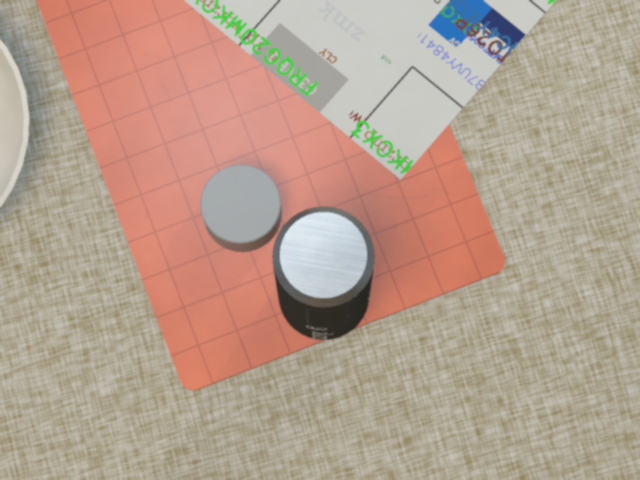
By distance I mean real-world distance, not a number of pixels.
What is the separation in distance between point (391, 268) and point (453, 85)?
11.7 cm

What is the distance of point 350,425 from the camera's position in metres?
1.100

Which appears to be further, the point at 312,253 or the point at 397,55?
the point at 397,55

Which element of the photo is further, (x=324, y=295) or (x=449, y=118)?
(x=449, y=118)

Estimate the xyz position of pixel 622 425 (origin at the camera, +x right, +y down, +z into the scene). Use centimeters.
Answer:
(17.5, 10.7, 110.0)

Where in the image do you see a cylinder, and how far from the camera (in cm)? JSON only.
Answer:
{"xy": [241, 208], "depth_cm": 109.2}

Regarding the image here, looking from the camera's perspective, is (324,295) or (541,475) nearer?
(324,295)

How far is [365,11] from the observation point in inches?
45.03

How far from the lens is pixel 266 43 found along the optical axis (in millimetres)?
1140

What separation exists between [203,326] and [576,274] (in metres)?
0.221

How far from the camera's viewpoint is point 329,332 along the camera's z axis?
3.518ft

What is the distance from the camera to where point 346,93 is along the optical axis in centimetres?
113.4

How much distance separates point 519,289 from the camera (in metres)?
1.115

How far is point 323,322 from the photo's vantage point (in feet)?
3.386

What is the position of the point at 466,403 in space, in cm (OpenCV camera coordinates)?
(8.5, 9.5, 110.2)

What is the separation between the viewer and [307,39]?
44.91 inches

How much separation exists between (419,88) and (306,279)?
8.00 inches

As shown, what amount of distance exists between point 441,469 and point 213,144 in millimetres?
234
